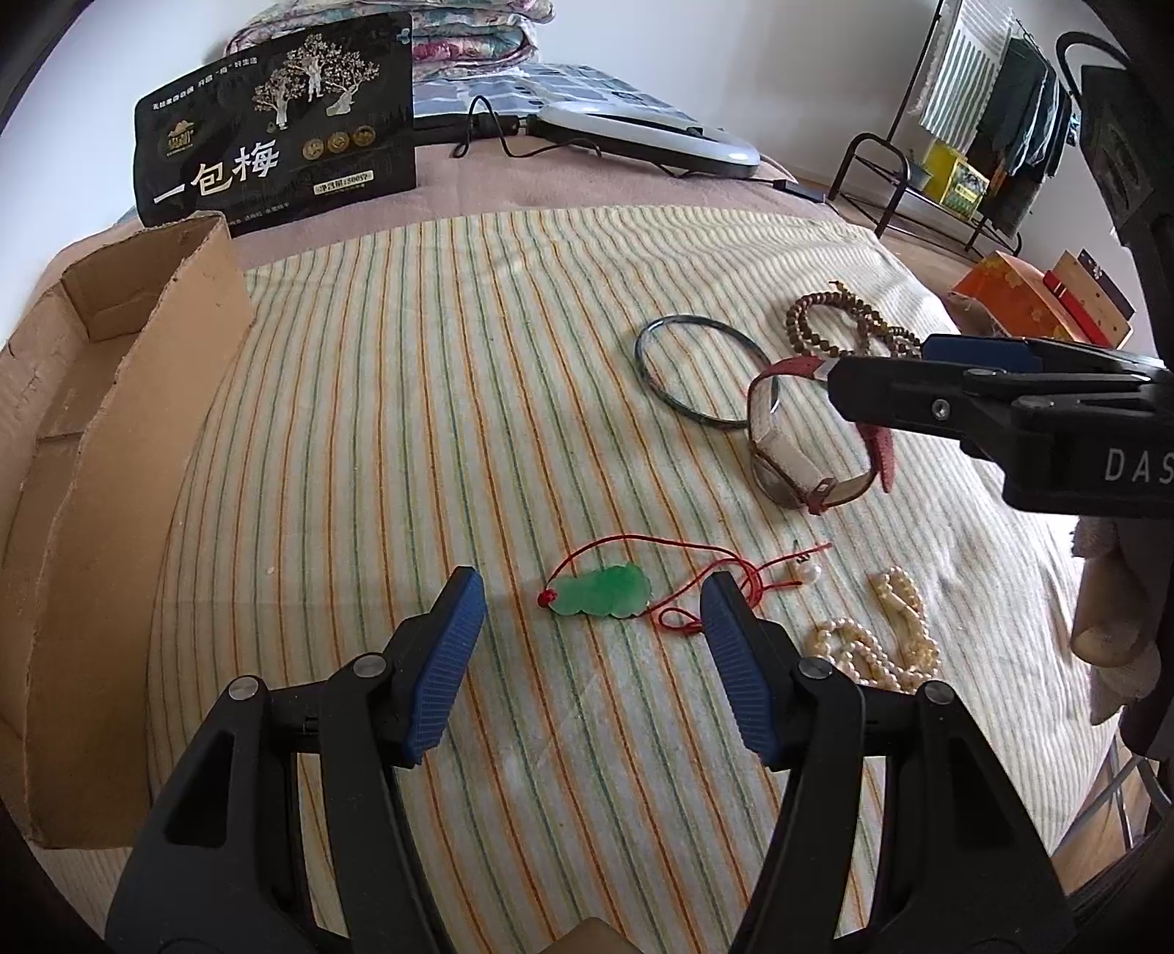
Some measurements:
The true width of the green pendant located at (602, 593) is 0.6 inches.
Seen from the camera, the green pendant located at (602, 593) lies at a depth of 5.2 inches.
